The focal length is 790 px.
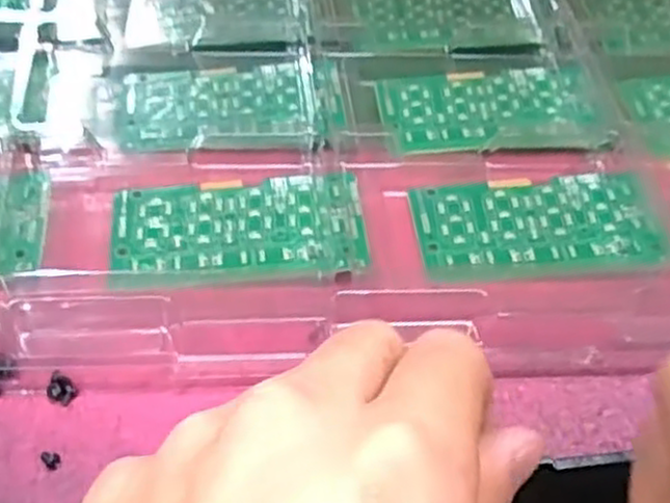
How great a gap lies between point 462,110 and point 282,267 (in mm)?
122

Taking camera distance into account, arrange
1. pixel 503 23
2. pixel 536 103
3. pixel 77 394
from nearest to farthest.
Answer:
pixel 77 394 < pixel 536 103 < pixel 503 23

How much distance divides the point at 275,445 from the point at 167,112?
0.231 meters

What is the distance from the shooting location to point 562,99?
0.360 meters

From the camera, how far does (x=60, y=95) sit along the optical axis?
12.83 inches

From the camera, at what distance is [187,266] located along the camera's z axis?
284mm

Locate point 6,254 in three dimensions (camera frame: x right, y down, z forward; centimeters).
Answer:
(-11.5, 0.1, 26.9)

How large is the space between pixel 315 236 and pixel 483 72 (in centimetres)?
13.2

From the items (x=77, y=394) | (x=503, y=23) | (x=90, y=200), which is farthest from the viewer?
(x=503, y=23)

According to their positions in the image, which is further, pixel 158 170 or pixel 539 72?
pixel 539 72

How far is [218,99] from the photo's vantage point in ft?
1.121

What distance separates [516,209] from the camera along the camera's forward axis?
318mm

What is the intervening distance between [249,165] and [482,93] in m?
0.116

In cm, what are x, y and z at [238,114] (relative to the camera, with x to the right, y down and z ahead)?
(-4.1, -5.8, 33.5)

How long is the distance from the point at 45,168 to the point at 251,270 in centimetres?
9.0

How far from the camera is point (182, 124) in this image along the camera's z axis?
1.086 ft

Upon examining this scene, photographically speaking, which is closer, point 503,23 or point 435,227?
point 435,227

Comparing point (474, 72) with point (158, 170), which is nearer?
point (158, 170)

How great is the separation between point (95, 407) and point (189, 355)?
3.5cm

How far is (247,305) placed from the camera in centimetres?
27.7

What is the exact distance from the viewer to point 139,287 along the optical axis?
0.906 ft

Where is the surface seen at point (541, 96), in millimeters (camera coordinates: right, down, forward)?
(91, -69, 362)

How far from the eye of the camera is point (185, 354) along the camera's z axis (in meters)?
0.265
